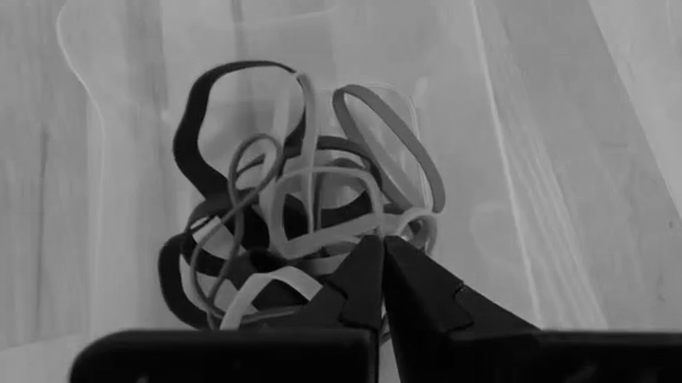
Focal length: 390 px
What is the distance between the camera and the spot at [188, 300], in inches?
6.6 in
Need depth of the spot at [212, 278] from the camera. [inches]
6.5 in
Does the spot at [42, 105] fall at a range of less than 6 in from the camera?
no
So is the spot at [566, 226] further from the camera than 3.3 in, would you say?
yes
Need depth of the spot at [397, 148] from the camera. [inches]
7.6 in
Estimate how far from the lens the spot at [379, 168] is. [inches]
7.0 in
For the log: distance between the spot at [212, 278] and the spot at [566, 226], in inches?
6.4 in
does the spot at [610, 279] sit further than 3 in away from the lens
yes
